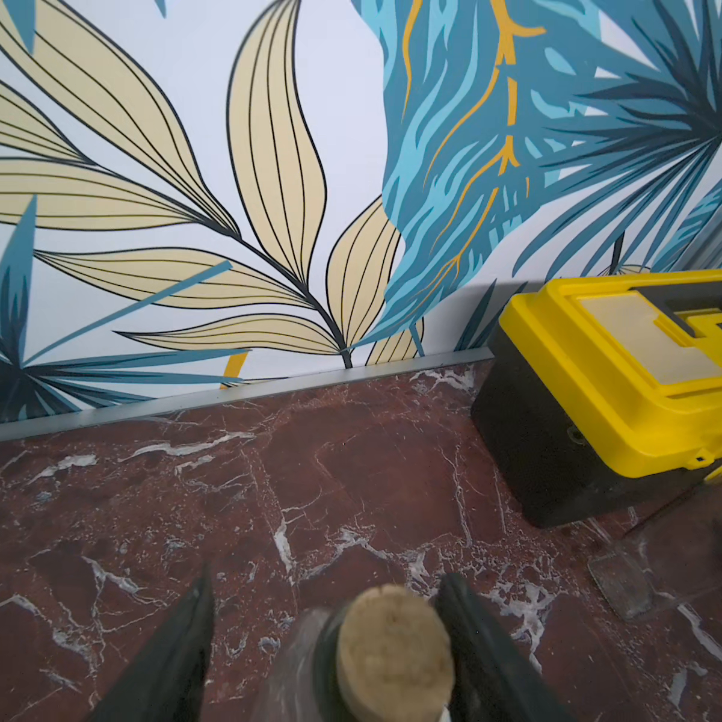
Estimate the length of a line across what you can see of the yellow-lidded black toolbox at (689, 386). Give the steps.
Physical span ~ 18.0 cm
Edges: (659, 274), (711, 465)
Apparent span = sqrt((711 - 659)**2 + (465 - 274)**2) = 198 px
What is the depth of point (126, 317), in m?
0.392
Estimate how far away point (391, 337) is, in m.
0.535
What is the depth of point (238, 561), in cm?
34.8
